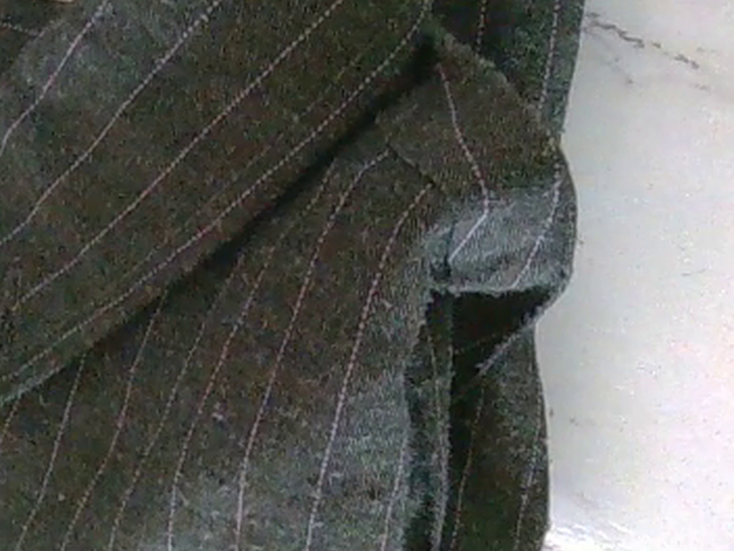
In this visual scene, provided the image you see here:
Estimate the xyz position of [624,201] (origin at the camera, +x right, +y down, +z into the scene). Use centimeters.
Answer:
(4.9, -1.4, 15.8)

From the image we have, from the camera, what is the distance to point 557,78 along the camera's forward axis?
0.443ft

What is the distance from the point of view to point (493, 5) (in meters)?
0.13

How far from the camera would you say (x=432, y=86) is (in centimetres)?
12.0

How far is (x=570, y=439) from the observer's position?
171 millimetres

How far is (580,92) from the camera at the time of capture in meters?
0.16

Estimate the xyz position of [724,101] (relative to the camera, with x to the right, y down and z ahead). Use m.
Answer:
(0.063, -0.031, 0.149)

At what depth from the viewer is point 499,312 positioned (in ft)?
0.43

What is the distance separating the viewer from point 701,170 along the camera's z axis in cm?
15.2

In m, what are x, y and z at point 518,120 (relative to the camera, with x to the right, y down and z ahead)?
(0.021, -0.021, 0.115)

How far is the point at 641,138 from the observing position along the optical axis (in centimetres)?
15.5

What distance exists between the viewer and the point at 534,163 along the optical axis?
0.373 ft
